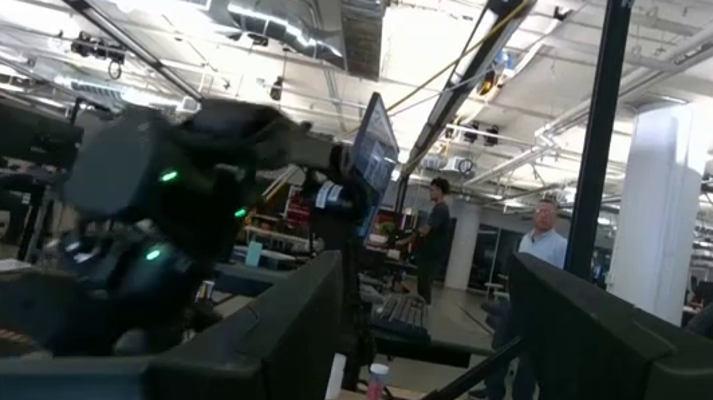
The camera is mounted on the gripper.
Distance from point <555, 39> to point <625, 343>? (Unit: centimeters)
Around 326.5 cm.
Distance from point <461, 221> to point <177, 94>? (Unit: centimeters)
Around 335.3 cm.
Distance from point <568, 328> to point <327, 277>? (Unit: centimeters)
Around 4.6 cm.
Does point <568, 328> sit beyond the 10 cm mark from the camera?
No.
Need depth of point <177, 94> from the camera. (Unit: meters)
Around 4.852 m.
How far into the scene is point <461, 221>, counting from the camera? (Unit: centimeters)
Around 438.7 cm.
